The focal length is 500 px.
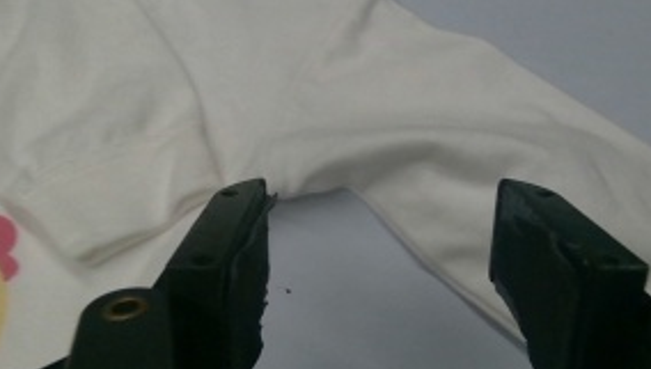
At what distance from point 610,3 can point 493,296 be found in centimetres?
17.0

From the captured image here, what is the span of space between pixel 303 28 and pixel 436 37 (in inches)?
2.31

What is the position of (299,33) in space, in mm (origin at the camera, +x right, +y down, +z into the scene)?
(-11, -66, 218)

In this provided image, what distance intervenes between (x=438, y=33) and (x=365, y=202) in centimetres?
9.1

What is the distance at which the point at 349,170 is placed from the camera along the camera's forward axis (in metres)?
0.170

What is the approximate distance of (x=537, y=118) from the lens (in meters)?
0.197

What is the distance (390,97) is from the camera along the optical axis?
0.201m

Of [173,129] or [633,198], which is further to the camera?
[173,129]

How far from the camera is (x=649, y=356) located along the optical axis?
64mm

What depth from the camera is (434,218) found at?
0.167 m

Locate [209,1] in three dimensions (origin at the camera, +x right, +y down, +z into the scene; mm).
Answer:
(-54, -85, 232)

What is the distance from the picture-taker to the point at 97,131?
196 millimetres

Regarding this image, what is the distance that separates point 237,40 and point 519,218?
0.538 feet

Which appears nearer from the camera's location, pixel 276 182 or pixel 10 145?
pixel 276 182

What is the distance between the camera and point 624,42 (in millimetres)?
222

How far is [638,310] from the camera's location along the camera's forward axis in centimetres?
6.8

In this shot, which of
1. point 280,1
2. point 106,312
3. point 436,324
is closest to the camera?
point 106,312

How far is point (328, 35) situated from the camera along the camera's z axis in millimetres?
216

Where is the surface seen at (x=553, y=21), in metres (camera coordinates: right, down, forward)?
(0.107, -0.076, 0.229)

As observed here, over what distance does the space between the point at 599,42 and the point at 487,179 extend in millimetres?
108

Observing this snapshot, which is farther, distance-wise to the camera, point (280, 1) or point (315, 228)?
point (280, 1)

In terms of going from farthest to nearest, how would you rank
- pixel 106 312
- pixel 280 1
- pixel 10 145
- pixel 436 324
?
pixel 280 1 > pixel 10 145 > pixel 436 324 > pixel 106 312
